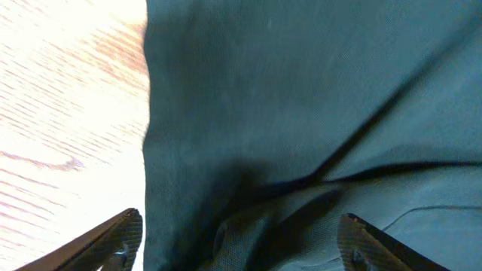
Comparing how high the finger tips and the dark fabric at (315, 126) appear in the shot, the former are lower.
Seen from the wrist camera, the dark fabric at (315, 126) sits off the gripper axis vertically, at 0.9 centimetres up.
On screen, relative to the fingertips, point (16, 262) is lower.
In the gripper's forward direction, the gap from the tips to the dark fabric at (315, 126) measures 7.1 centimetres.
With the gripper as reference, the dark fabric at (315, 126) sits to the right.
